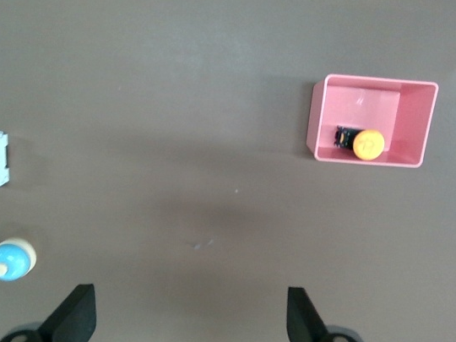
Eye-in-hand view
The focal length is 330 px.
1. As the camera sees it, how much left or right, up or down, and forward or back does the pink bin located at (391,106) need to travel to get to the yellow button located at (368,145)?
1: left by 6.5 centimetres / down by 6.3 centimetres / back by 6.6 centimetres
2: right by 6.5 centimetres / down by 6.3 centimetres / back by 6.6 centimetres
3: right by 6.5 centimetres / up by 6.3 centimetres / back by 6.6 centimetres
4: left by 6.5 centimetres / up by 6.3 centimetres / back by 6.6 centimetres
1
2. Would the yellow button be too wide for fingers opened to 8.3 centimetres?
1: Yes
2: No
2
